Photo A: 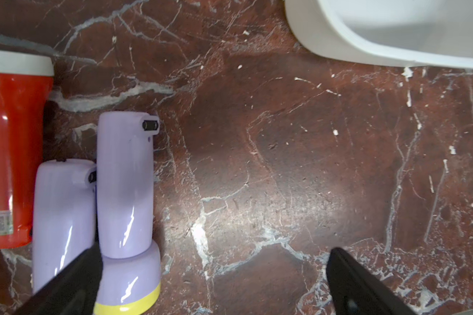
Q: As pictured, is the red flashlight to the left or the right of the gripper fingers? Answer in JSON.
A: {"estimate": "left"}
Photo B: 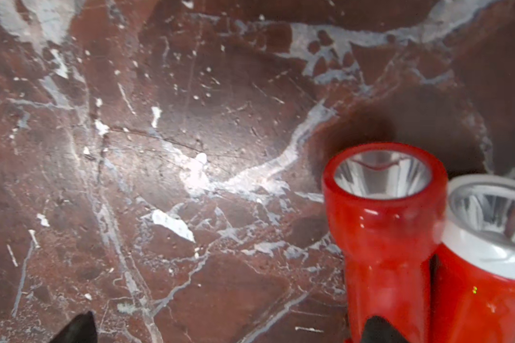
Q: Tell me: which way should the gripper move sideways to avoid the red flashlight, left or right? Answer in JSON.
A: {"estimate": "left"}
